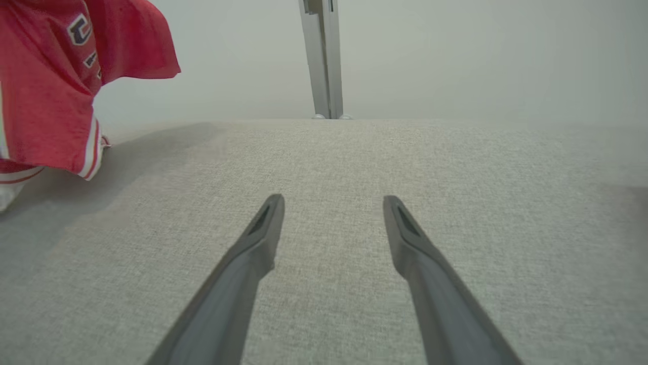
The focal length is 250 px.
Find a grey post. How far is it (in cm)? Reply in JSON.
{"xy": [321, 56], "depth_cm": 57.0}
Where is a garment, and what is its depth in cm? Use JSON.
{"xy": [45, 91], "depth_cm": 19.8}
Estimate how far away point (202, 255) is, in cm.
17.9
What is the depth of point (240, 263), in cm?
7.2
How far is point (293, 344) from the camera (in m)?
0.131
